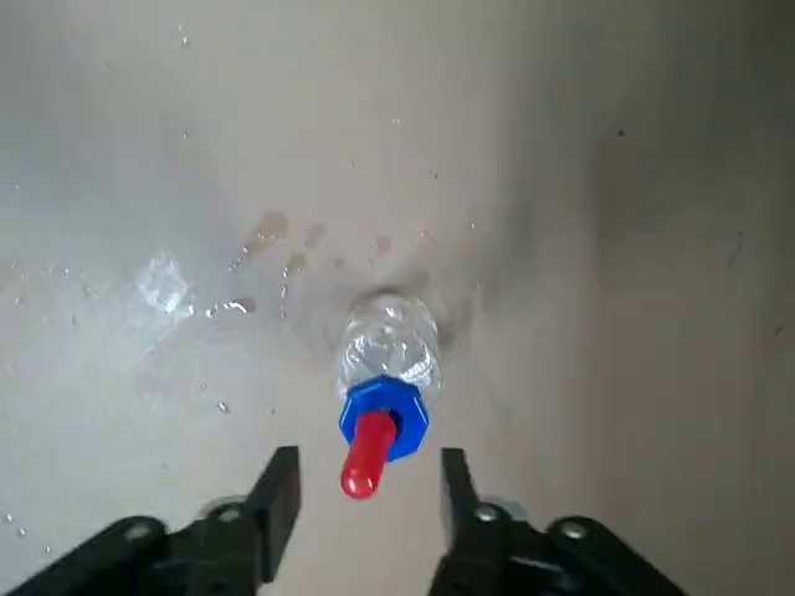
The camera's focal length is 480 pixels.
How far left/right must the TCP travel to sit in line with the red bulb? Answer in a sentence.
Answer:
To line the gripper up with the red bulb, it needs to move 0.4 cm left.
What distance along the pointing axis separates the jaws from the red bulb? Answer in a sentence.
Answer:
In the pointing direction, the distance still to close between the jaws and the red bulb is 0.9 cm.
